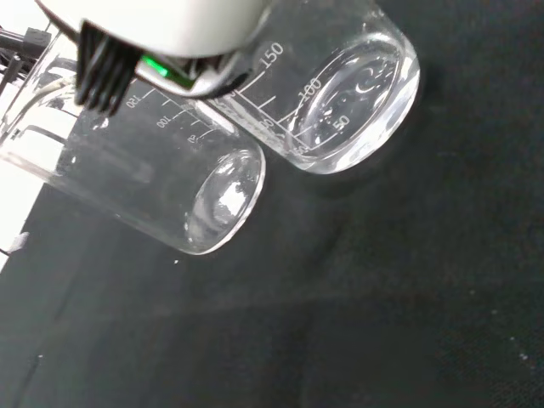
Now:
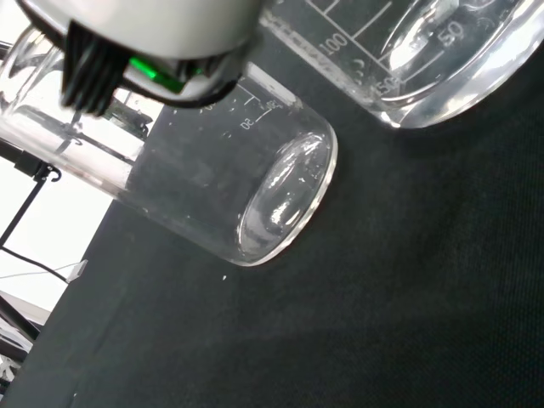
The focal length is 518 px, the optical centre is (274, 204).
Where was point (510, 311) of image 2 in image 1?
[364, 297]
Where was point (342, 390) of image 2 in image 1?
[267, 345]
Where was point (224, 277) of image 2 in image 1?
[176, 261]
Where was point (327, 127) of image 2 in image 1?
[258, 148]
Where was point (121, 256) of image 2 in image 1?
[68, 232]
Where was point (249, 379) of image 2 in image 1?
[202, 339]
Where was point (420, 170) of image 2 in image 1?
[321, 196]
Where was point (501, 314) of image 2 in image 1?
[360, 299]
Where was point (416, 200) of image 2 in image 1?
[317, 218]
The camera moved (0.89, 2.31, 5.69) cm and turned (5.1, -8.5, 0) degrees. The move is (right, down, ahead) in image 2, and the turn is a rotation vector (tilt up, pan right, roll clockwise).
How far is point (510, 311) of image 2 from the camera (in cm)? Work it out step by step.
In image 1: (364, 297)
Lens distortion: small
Corrected for the turn = (364, 297) rotated by (-5.1, 8.5, 0) degrees = (449, 350)
Shift in x = 449 - 510 = -61 px
Pixels from centre = 449 - 274 = 175 px
Depth = (focal length · move right - pixels from centre · move ahead) / shift = (518 · 0.89 - 175 · 5.69) / (-61) = (461.02 - 995.75) / (-61) = -534.73 / (-61) = 8.8 cm
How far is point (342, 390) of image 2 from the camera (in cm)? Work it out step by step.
In image 1: (267, 345)
Lens distortion: small
Corrected for the turn = (267, 345) rotated by (-5.1, 8.5, 0) degrees = (345, 398)
Shift in y = 398 - 390 = 8 px, too small to triangulate
Depth by eye ≈ 11.5 cm
